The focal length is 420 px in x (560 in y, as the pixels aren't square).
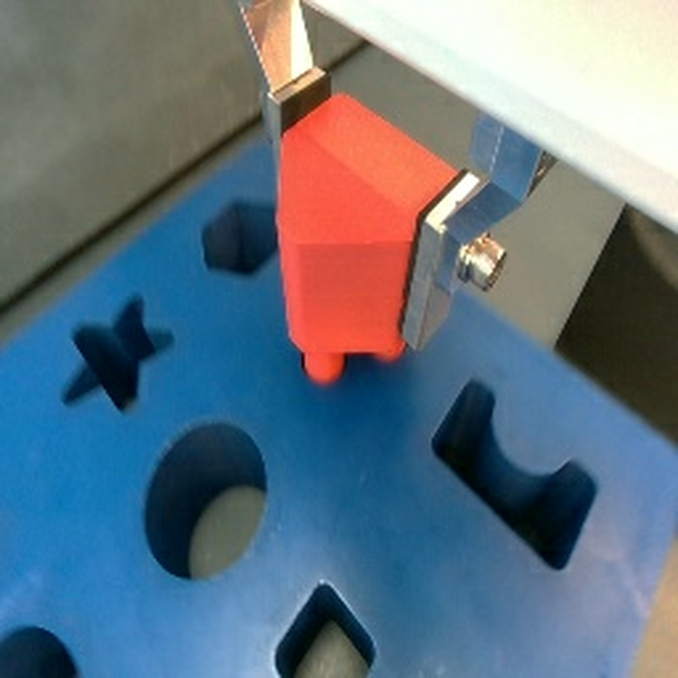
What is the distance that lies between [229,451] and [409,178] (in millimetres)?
106

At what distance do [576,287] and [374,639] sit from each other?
198 mm

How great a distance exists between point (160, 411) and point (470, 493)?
0.379 ft

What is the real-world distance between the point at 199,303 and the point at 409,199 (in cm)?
10.2

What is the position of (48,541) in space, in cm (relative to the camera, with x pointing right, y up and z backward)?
(-9.5, -5.0, -13.8)

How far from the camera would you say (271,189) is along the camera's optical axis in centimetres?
21.6

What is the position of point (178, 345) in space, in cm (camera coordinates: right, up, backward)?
(-6.3, -0.1, -17.2)

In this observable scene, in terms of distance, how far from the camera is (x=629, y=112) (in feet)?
0.201

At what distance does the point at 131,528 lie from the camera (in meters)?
0.139

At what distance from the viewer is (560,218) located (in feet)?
0.876

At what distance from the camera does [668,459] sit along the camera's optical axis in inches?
5.58

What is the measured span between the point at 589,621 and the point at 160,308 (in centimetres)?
17.9

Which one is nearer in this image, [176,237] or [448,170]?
[448,170]

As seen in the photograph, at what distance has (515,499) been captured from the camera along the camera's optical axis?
0.155 m

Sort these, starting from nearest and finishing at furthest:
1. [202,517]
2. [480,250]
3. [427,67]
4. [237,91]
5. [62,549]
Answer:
[427,67] → [480,250] → [62,549] → [202,517] → [237,91]

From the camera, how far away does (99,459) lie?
0.494ft

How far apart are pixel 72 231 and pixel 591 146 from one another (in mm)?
299

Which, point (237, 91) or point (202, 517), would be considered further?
point (237, 91)

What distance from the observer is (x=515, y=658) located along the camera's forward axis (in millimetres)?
117

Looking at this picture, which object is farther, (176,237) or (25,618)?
(176,237)

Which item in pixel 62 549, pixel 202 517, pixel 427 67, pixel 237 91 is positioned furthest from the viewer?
pixel 237 91

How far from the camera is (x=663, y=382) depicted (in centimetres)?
18.7

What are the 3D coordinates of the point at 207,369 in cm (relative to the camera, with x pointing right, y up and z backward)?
(-4.9, -0.8, -16.6)
